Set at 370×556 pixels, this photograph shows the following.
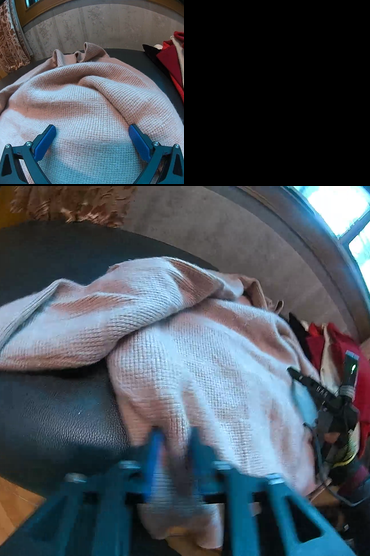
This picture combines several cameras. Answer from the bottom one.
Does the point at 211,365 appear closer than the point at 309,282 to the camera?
Yes

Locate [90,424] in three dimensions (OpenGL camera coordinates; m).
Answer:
(-0.068, -0.038, -0.109)

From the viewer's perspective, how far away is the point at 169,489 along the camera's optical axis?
0.311ft

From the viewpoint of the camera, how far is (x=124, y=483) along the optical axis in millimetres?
61

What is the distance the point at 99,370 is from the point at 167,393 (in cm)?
6.3

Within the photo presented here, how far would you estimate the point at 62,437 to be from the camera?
9.5cm

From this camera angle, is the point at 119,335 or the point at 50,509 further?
the point at 119,335

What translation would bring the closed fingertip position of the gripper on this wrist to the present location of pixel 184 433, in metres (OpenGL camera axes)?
(0.007, 0.004, 0.020)

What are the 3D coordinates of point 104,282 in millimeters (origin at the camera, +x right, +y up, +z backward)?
(-71, 81, -132)

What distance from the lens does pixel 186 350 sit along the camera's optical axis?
0.158 m

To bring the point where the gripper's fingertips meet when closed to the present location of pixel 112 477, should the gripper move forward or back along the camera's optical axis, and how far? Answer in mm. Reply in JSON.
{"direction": "back", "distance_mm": 65}

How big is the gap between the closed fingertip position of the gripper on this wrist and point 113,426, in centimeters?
4.7

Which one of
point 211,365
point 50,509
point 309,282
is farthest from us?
point 309,282

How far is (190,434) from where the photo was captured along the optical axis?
10.9 cm

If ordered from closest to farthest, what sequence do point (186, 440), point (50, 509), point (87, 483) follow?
point (50, 509) < point (87, 483) < point (186, 440)

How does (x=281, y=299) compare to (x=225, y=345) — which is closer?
(x=225, y=345)

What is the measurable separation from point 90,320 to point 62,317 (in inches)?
1.42

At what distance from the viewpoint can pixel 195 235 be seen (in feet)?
1.607

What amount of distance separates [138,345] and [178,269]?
0.323ft

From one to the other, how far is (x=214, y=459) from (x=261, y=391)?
127 mm

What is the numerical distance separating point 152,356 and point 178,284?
89mm

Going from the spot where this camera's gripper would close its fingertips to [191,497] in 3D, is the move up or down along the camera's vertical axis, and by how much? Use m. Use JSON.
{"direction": "down", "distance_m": 0.039}

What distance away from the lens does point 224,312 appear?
0.213m

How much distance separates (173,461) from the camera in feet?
0.338

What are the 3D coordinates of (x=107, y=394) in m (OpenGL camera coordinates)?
(-0.060, -0.018, -0.125)

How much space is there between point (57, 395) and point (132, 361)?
65 mm

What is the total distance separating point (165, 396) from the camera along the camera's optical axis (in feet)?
0.359
